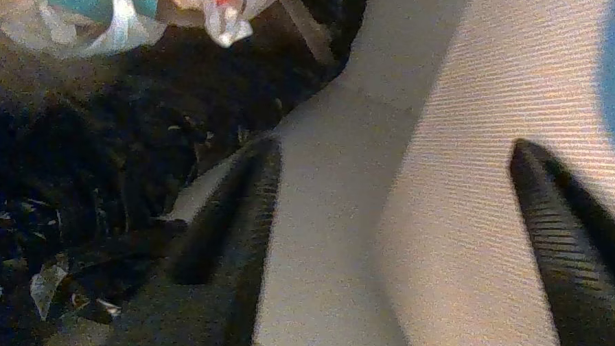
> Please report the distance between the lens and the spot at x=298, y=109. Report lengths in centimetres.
Around 38.3 centimetres.
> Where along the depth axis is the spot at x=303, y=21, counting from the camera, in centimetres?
39.2 centimetres or so.
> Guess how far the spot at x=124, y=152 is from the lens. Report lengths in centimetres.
That's 21.6 centimetres.
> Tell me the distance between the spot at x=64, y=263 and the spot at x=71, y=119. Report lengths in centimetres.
7.8 centimetres
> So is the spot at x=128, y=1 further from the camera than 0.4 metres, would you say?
nope
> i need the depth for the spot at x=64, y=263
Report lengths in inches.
Somewhere near 6.3 inches.
